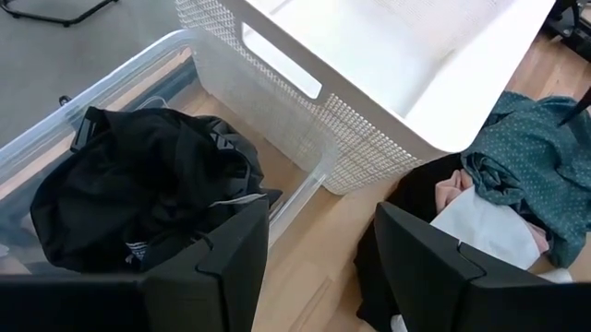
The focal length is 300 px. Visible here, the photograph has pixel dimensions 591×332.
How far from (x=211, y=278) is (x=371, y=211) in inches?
14.69

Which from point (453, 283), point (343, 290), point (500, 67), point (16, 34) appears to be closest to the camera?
point (453, 283)

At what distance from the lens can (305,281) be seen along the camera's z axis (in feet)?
1.194

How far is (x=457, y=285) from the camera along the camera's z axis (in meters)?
0.060

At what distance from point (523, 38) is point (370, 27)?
0.292 m

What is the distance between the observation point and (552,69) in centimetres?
58.3

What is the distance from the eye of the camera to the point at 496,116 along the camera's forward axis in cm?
46.2

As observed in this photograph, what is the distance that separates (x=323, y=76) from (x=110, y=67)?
143.9 centimetres

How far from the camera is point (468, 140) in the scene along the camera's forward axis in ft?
0.663

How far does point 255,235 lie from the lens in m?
0.081

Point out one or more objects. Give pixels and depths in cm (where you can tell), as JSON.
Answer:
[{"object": "clear plastic bin", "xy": [55, 152]}, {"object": "crumpled black fabric garment", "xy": [138, 198], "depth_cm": 21.0}]

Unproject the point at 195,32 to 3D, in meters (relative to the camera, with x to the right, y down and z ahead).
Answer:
(-0.094, -0.125, 0.272)

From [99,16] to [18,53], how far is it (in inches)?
14.28

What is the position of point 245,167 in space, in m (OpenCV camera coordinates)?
(-0.048, -0.001, 0.273)

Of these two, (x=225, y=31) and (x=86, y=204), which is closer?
(x=86, y=204)

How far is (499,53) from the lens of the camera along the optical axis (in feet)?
0.946

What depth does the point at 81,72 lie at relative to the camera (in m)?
1.278

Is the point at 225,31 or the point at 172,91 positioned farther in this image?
the point at 172,91
